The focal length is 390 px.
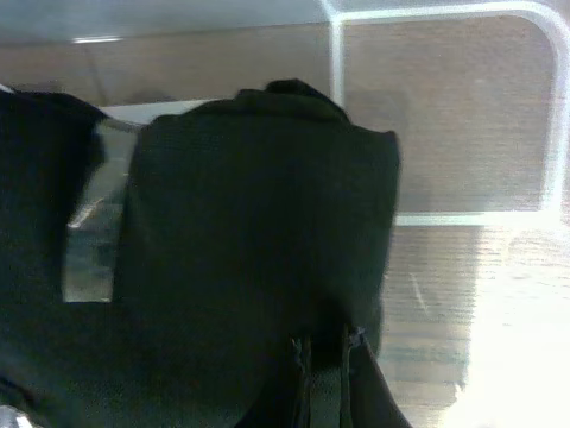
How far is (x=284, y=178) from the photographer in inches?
3.98

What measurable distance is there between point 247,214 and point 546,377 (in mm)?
138

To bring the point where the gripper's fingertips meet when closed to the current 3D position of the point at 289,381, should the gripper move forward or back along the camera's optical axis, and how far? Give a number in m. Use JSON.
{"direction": "back", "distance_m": 0.026}

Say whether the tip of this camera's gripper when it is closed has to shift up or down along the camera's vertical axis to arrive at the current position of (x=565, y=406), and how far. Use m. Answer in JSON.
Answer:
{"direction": "down", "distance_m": 0.043}

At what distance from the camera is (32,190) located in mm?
105

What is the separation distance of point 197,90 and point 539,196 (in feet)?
0.428

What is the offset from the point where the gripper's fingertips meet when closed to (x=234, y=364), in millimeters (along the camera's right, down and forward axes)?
(-19, 5, 7)

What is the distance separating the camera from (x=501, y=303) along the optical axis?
14.2 cm

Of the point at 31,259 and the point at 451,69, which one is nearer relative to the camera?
the point at 31,259

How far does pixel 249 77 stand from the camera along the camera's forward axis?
14.1 centimetres

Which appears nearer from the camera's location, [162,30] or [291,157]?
[291,157]

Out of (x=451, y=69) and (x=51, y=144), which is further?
(x=451, y=69)

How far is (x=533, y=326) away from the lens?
14.2 centimetres

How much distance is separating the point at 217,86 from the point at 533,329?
0.152 metres

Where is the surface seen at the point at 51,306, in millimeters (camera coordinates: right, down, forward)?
(-62, 25, 107)

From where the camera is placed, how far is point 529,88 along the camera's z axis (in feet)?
0.411

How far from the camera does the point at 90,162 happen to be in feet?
0.357

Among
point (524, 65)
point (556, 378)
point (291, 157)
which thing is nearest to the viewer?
point (291, 157)

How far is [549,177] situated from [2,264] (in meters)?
0.173

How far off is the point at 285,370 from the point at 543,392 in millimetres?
134

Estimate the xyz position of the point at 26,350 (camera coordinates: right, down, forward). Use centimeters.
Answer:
(-7.0, 3.7, 10.9)

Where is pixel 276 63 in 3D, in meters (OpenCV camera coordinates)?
(-0.003, -0.054, 0.138)

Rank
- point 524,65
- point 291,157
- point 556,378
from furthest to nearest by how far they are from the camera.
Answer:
point 556,378 > point 524,65 > point 291,157

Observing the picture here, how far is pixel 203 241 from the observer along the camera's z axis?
0.338ft

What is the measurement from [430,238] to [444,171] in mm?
25

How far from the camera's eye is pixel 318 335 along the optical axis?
0.322 feet

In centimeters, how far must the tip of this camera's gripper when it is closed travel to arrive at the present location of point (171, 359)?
3.8
